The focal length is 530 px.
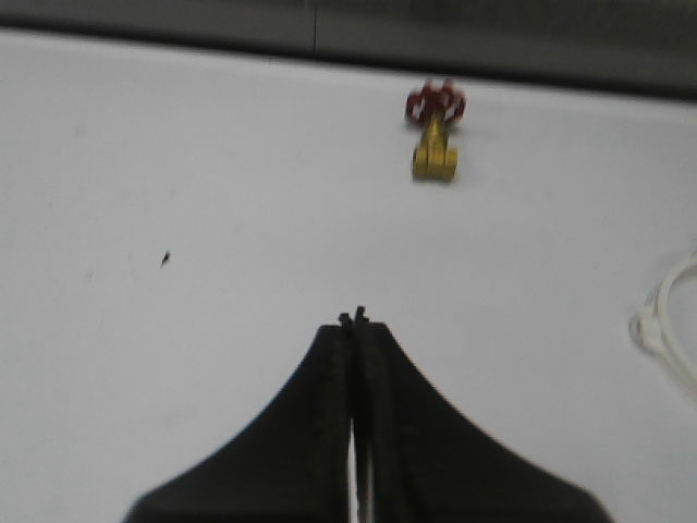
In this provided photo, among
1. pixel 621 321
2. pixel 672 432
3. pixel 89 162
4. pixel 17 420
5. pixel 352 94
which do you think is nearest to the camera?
pixel 17 420

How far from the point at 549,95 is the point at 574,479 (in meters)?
0.36

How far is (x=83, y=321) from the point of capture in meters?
0.35

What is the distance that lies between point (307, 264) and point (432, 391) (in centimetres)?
30.6

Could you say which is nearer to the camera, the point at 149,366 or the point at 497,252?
the point at 149,366

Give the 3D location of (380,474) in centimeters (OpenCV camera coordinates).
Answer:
(0.4, 3.1, 7.1)

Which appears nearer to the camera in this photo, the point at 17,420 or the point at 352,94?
the point at 17,420

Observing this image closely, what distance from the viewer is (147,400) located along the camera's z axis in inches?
12.67

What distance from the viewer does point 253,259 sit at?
0.39 metres

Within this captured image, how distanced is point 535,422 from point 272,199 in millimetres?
247

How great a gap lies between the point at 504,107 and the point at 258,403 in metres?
0.36

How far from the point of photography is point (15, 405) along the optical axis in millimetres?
313

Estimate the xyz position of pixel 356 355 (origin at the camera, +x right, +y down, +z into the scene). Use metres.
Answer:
(0.002, 0.025, 0.112)

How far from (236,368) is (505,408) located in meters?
0.17

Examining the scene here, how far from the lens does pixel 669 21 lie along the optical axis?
45.7cm

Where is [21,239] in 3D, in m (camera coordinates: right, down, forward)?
(-0.235, 0.001, 0.385)

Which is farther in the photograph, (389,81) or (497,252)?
(389,81)

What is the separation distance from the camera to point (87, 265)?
1.235ft

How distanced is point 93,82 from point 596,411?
49.0 centimetres

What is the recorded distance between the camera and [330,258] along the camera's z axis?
15.63 inches

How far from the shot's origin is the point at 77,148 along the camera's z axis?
44.4 cm

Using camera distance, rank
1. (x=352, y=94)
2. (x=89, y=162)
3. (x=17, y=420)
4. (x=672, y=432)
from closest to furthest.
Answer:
(x=17, y=420), (x=672, y=432), (x=89, y=162), (x=352, y=94)

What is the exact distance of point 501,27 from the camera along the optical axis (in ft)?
1.62
